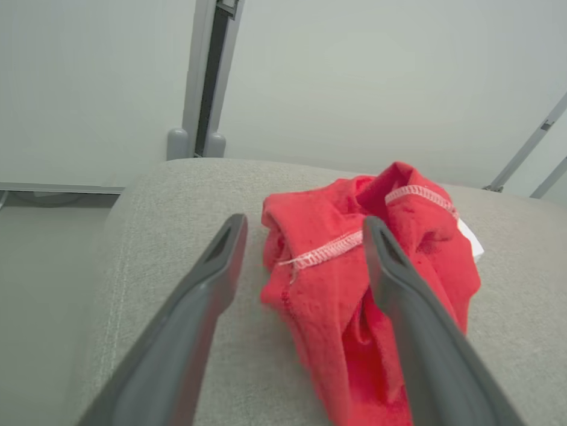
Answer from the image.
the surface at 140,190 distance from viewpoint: 32 cm
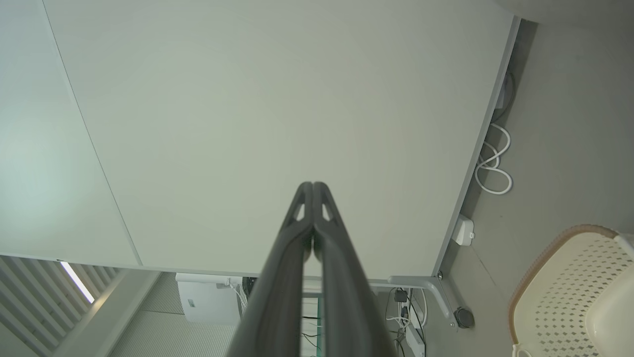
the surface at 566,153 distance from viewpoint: 49 cm
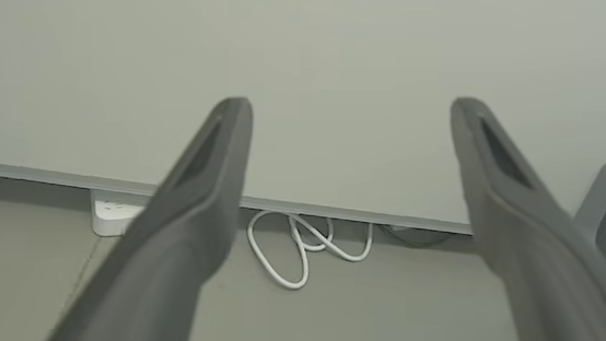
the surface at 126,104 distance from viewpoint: 72 cm
